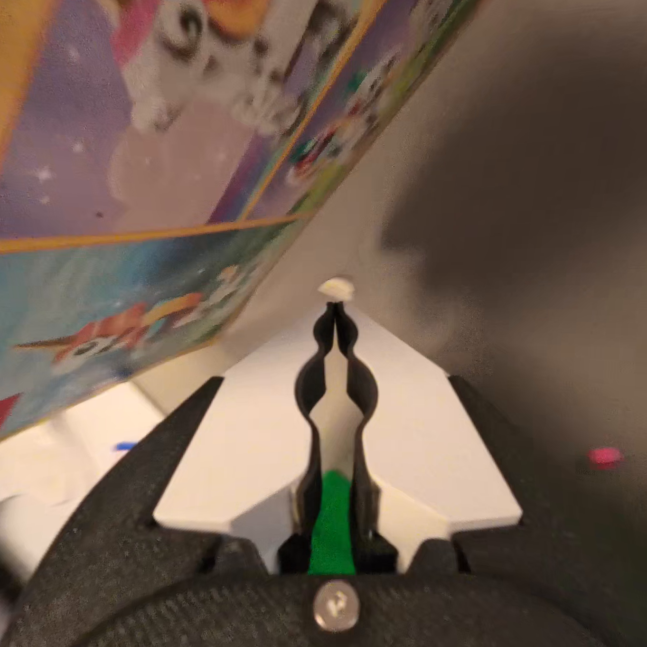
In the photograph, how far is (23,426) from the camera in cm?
12.1

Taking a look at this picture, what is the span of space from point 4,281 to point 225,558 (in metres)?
0.06

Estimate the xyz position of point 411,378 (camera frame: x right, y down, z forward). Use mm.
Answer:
(22, 14, 95)

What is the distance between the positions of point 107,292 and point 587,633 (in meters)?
0.11

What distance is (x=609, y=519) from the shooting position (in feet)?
0.56

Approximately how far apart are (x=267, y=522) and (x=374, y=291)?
0.13 metres

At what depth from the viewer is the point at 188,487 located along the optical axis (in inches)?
2.71

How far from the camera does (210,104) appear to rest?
0.241ft

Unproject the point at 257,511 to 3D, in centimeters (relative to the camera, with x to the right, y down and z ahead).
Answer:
(-1.1, 3.2, 6.4)

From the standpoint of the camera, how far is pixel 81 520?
6.4 centimetres

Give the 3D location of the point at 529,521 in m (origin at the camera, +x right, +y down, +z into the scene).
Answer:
(0.035, 0.034, 0.061)

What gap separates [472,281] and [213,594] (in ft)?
0.50

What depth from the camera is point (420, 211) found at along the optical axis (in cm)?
16.6

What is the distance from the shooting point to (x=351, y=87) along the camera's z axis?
0.11 metres

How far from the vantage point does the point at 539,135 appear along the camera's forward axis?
14.5 centimetres

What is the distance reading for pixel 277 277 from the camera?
195mm
